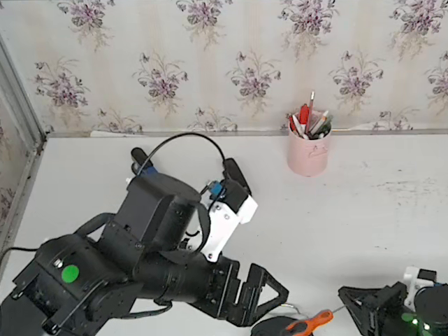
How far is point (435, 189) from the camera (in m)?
1.13
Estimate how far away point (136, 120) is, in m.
1.24
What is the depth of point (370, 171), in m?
1.17
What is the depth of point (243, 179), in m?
1.10
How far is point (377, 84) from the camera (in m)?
1.18
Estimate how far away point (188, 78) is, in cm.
115.7
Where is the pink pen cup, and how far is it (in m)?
(308, 147), 1.085 m
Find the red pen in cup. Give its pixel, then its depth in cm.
(305, 110), 109.6 cm
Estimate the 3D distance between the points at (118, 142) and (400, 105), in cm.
69.0
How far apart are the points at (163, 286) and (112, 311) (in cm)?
7.3
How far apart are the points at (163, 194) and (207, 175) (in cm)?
67.6
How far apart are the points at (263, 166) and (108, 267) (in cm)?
75.0
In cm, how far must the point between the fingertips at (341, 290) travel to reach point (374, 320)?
10.2
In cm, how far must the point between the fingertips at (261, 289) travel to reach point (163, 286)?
16.1
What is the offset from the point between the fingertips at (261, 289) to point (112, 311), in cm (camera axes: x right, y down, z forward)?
-13.0, -2.1, -18.9
